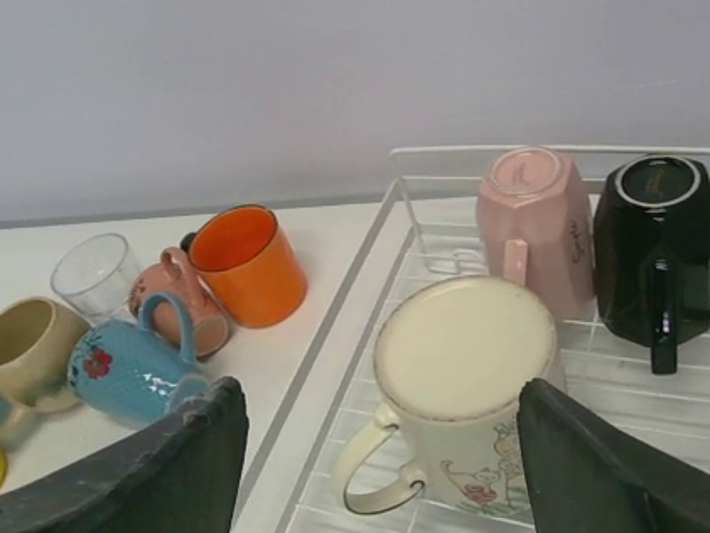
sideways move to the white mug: right: 1.5 in
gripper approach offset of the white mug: 5.0 in
